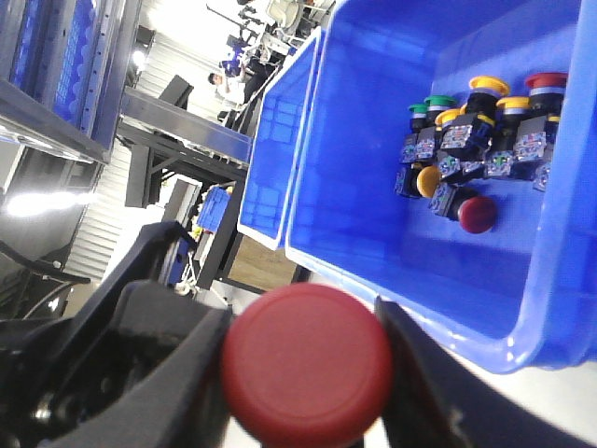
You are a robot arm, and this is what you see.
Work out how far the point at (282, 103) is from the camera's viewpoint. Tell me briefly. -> The point at (282, 103) has a depth from the camera of 104.3 centimeters.
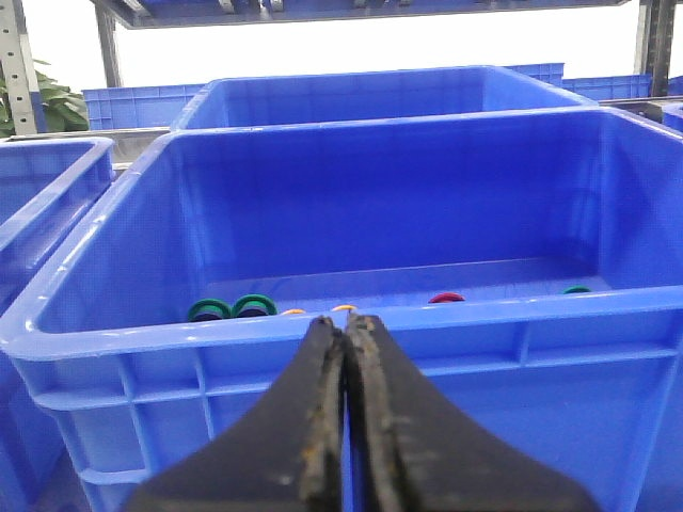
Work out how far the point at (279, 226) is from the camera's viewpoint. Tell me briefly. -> The point at (279, 226) has a depth from the camera of 52.2 centimeters.
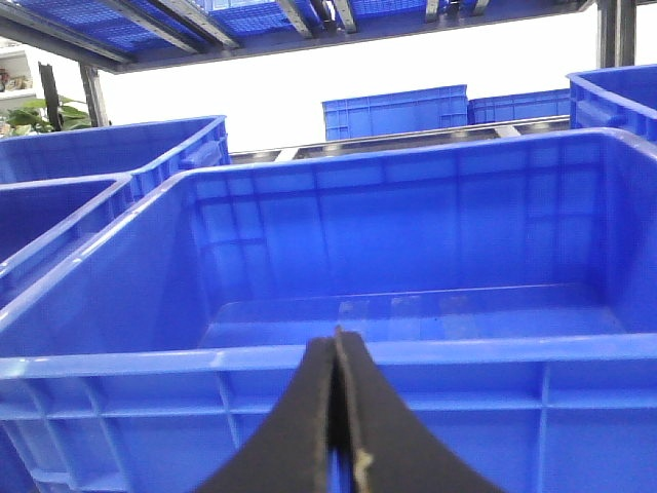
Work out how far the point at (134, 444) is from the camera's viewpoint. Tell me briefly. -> The point at (134, 444) has a depth from the camera of 25.3 centimeters.
